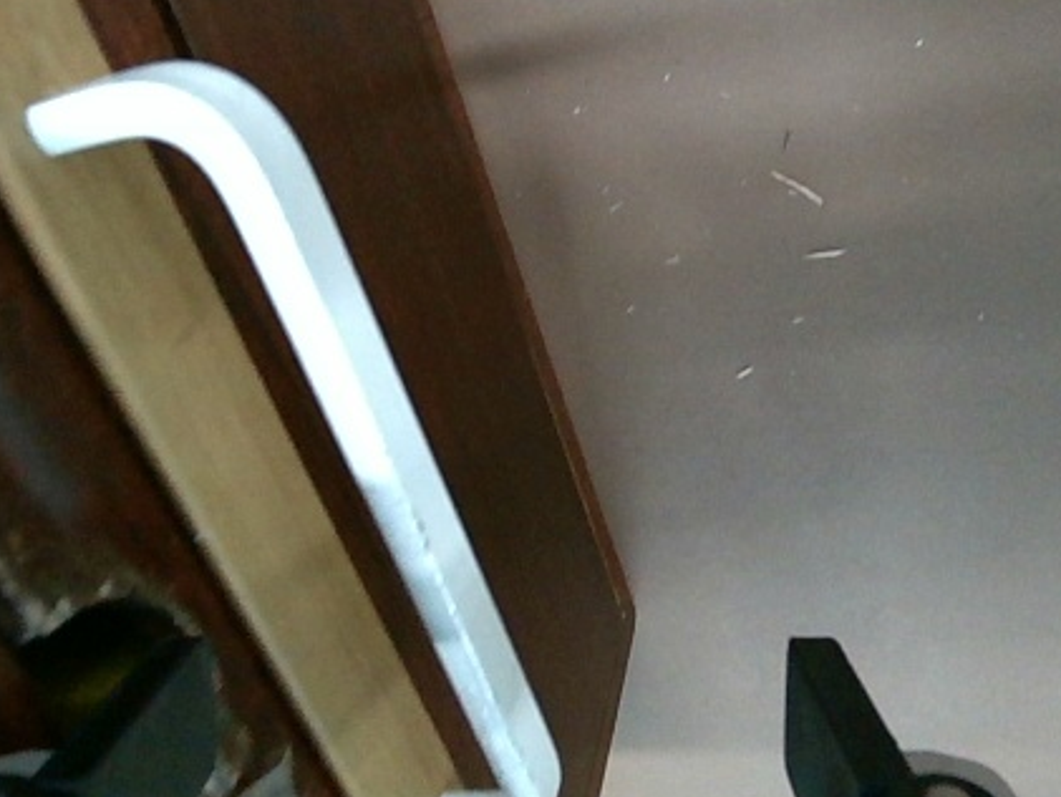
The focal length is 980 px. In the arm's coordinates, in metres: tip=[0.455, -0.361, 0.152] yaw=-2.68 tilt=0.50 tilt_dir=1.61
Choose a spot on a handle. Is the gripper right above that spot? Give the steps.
Handle: pixel (205, 112)
Spot straight below the gripper: (641, 244)
Offset right in the image ≈ -0.039 m
Offset up in the image ≈ 0.094 m
Image right, in the arm's axes = (cos(yaw), sin(yaw)) = (cos(-2.68), sin(-2.68)) = (-0.895, -0.445)
Image up, in the arm's axes = (-sin(yaw), cos(yaw)) = (0.445, -0.895)
Move = offset right × image right + offset up × image up = -0.039 × (-0.895, -0.445) + 0.094 × (0.445, -0.895) = (0.077, -0.067) m
Goal = tip + move = (0.455, -0.361) + (0.077, -0.067) = (0.532, -0.428) m
Distance to move = √(0.077² + (-0.067)²) = 0.102 m
Lined up (within 0.02 m)? 0.102 ≥ 0.02, so no
